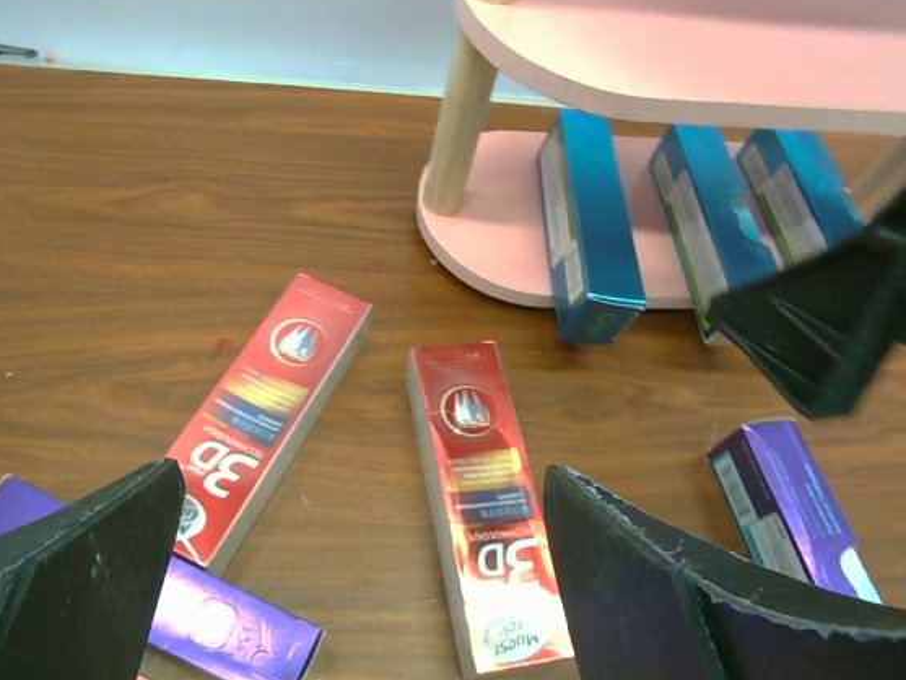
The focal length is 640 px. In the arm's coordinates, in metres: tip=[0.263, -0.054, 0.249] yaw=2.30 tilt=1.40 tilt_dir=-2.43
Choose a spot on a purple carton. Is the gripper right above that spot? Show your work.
Purple carton: at (796, 531)
Going straight down, the gripper lands at: (337, 645)
Offset right in the image ≈ 0.262 m
Offset up in the image ≈ 0.057 m
Image right, in the arm's axes = (cos(yaw), sin(yaw)) = (cos(2.30), sin(2.30)) = (-0.666, 0.746)
Image up, in the arm's axes = (-sin(yaw), cos(yaw)) = (-0.746, -0.666)
Move = offset right × image right + offset up × image up = 0.262 × (-0.666, 0.746) + 0.057 × (-0.746, -0.666) = (-0.217, 0.157) m
Target = tip + move = (0.263, -0.054) + (-0.217, 0.157) = (0.046, 0.103) m
Distance to move = √((-0.217)² + 0.157²) = 0.268 m
Lined up (within 0.02 m)? 0.268 ≥ 0.02, so no
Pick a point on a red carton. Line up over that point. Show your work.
Red carton: at (500, 576)
Going straight down, the gripper lands at: (337, 645)
Offset right in the image ≈ 0.085 m
Offset up in the image ≈ 0.030 m
Image right, in the arm's axes = (cos(yaw), sin(yaw)) = (cos(2.30), sin(2.30)) = (-0.666, 0.746)
Image up, in the arm's axes = (-sin(yaw), cos(yaw)) = (-0.746, -0.666)
Move = offset right × image right + offset up × image up = 0.085 × (-0.666, 0.746) + 0.030 × (-0.746, -0.666) = (-0.079, 0.043) m
Target = tip + move = (0.263, -0.054) + (-0.079, 0.043) = (0.184, -0.011) m
Distance to move = √((-0.079)² + 0.043²) = 0.090 m
Lined up already (within 0.02 m)? 0.090 ≥ 0.02, so no
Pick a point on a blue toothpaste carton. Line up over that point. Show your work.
Blue toothpaste carton: at (597, 280)
Going straight down, the gripper lands at: (337, 645)
Offset right in the image ≈ 0.155 m
Offset up in the image ≈ 0.208 m
Image right, in the arm's axes = (cos(yaw), sin(yaw)) = (cos(2.30), sin(2.30)) = (-0.666, 0.746)
Image up, in the arm's axes = (-sin(yaw), cos(yaw)) = (-0.746, -0.666)
Move = offset right × image right + offset up × image up = 0.155 × (-0.666, 0.746) + 0.208 × (-0.746, -0.666) = (-0.258, -0.023) m
Target = tip + move = (0.263, -0.054) + (-0.258, -0.023) = (0.005, -0.077) m
Distance to move = √((-0.258)² + (-0.023)²) = 0.259 m
Lined up already (within 0.02 m)? 0.259 ≥ 0.02, so no
